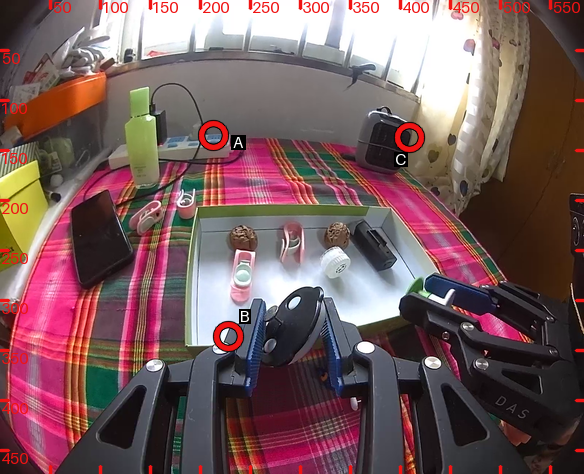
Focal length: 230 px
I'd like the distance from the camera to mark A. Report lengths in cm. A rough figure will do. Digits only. 40
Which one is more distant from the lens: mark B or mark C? mark C
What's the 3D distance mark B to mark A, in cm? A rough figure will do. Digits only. 43
